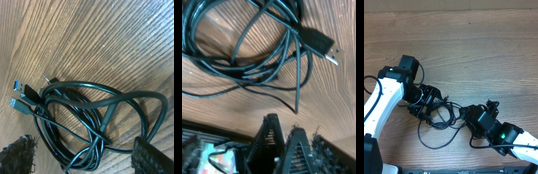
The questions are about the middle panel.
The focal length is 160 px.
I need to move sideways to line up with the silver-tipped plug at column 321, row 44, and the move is 5 centimeters right.
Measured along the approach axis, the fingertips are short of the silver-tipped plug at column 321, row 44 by 6 centimeters.
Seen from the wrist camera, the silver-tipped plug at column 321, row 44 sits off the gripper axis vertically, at 5 centimeters up.
